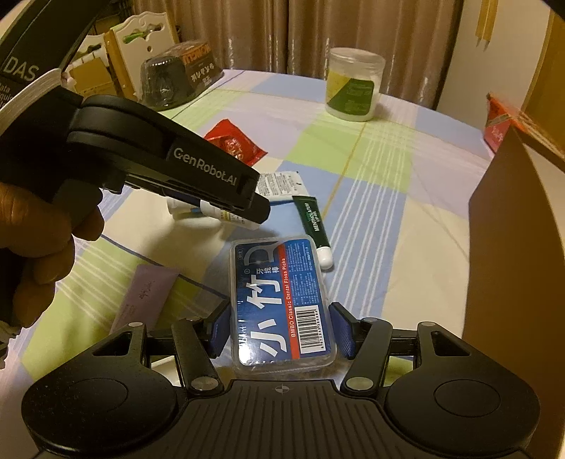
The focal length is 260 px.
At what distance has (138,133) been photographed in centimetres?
6.6

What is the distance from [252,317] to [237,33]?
59.89 inches

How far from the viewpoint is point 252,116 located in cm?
35.5

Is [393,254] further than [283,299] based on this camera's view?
Yes

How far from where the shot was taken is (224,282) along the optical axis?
20.7cm

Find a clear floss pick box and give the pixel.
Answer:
[279,304]

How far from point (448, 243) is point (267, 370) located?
0.710 feet

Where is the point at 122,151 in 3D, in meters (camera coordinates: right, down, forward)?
(-0.047, -0.028, 0.065)

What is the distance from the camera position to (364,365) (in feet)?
0.212

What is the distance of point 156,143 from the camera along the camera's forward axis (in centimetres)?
7.3

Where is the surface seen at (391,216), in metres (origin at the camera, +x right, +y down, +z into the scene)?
(0.109, -0.028, 0.245)

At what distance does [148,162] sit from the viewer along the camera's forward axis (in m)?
0.073

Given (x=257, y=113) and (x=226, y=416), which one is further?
(x=257, y=113)

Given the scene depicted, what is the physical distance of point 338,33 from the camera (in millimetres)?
956

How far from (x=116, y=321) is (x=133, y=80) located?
102.2cm

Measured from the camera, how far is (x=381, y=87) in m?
1.098

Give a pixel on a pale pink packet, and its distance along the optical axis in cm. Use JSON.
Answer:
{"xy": [145, 297], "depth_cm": 18.3}

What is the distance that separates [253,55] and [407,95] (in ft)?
2.760

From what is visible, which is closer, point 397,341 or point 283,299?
point 397,341
